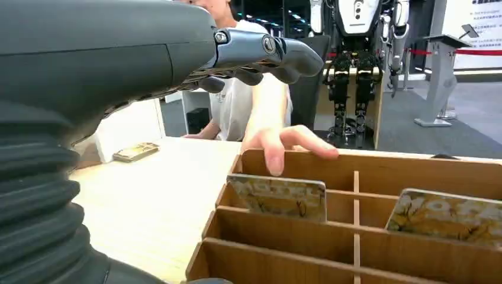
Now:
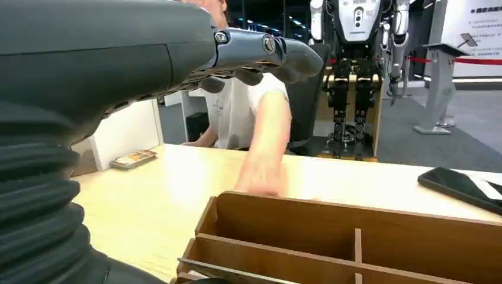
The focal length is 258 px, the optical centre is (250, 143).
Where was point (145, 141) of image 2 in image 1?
[147, 134]
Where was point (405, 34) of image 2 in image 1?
[405, 26]
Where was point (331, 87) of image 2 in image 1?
[331, 80]
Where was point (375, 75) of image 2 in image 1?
[376, 67]
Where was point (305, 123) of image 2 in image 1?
[306, 117]
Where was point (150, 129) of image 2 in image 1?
[152, 122]
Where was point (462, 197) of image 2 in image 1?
hidden
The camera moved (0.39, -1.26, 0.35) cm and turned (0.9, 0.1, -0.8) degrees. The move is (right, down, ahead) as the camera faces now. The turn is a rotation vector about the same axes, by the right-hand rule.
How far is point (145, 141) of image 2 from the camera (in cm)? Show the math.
Same point in image 1: (147, 134)
Lens distortion: small
Corrected for the turn = (147, 134) rotated by (-0.9, -0.1, 0.8) degrees = (147, 137)
Disparity in y = 137 - 141 = -4 px, too small to triangulate
Depth ~ 67.9 cm
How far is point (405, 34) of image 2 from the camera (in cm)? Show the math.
Same point in image 1: (405, 26)
Lens distortion: small
Corrected for the turn = (405, 26) rotated by (-0.9, -0.1, 0.8) degrees = (405, 33)
Disparity in y = 33 - 34 = -1 px, too small to triangulate
Depth ~ 169.9 cm
